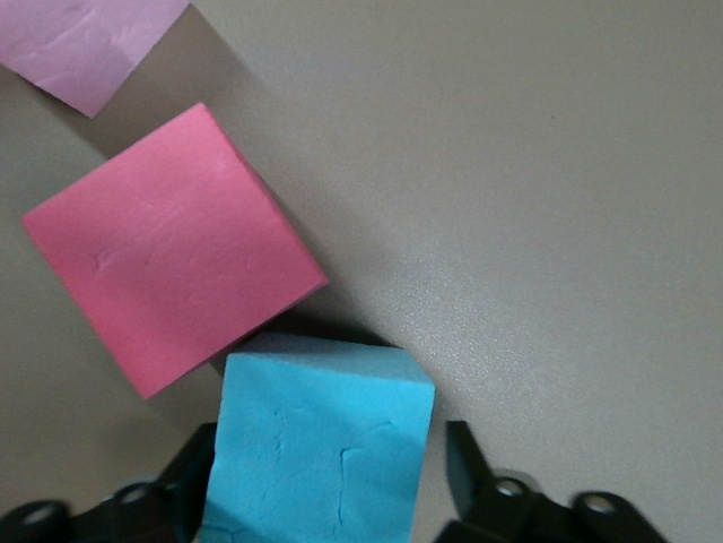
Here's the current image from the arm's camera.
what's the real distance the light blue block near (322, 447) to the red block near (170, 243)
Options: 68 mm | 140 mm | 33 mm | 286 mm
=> 68 mm
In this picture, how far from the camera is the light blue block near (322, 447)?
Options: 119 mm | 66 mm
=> 119 mm
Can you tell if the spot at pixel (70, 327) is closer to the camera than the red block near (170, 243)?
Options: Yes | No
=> No
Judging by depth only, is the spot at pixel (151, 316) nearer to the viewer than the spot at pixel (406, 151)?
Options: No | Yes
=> Yes
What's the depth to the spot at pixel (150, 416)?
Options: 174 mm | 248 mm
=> 174 mm
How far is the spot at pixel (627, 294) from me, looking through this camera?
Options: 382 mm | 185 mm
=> 185 mm
